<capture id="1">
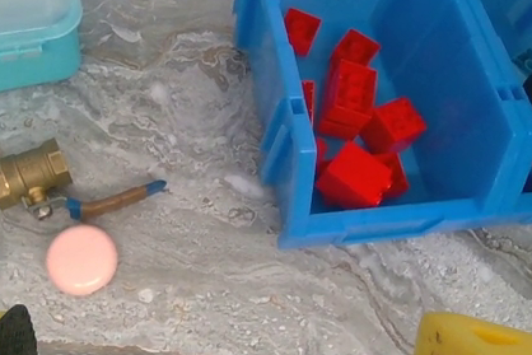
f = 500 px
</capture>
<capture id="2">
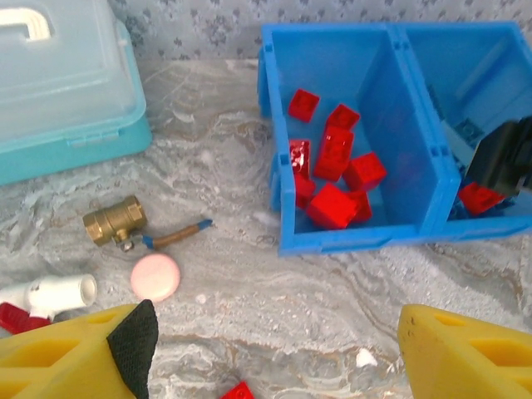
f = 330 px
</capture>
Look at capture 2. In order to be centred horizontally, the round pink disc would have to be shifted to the right.
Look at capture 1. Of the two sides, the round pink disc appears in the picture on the left.
